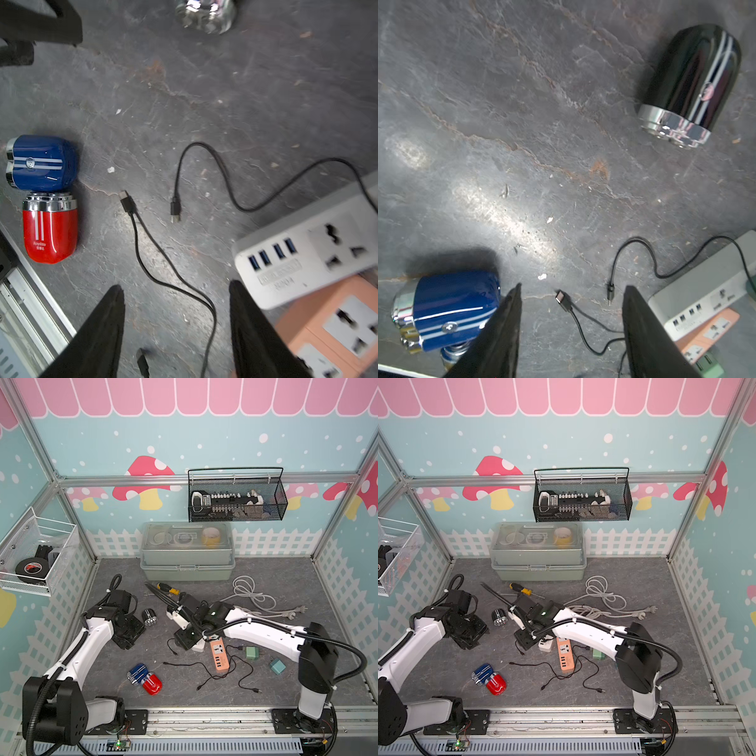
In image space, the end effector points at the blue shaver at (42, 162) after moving up.
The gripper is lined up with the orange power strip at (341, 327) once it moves 12.9 cm right and 7.8 cm down.
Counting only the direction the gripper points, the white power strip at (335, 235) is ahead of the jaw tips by 6.6 cm.
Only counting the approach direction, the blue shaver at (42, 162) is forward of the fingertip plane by 13.4 cm.
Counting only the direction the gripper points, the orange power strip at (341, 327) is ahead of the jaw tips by 3.8 cm.
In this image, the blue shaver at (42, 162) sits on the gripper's left.
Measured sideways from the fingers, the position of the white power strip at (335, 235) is 12.3 cm right.
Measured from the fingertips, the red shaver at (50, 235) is 17.1 cm away.
